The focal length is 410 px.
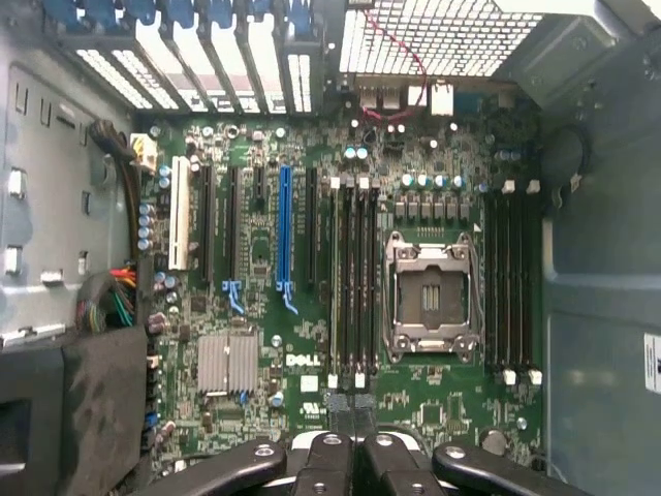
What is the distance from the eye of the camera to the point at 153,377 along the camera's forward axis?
30.9cm

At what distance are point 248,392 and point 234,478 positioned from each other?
0.808ft

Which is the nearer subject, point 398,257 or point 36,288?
point 36,288

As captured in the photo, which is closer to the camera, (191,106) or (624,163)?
(624,163)

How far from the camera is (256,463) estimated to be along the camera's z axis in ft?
0.27

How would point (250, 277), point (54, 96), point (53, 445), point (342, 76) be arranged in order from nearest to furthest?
point (53, 445), point (54, 96), point (342, 76), point (250, 277)

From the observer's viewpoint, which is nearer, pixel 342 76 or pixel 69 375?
pixel 69 375

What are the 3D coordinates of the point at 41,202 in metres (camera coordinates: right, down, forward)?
(-0.157, -0.028, 0.219)

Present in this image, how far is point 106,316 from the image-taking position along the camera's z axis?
288mm

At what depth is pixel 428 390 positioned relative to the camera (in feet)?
1.05

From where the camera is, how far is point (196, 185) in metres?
0.32

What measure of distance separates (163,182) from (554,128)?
306 mm

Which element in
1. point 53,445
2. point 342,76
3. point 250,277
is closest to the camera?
point 53,445

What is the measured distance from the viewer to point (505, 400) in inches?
12.71

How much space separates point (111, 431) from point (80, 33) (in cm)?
22.9

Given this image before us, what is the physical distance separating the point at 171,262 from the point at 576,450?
0.32m

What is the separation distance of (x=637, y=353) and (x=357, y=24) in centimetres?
25.0

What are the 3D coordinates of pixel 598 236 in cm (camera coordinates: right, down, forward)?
(18.0, -1.1, 26.9)

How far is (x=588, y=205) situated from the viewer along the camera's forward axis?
0.914ft

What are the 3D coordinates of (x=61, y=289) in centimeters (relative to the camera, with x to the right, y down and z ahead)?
(-15.8, 2.2, 23.7)

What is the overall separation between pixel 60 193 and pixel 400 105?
244mm

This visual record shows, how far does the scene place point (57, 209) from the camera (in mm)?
233

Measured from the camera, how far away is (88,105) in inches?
10.31
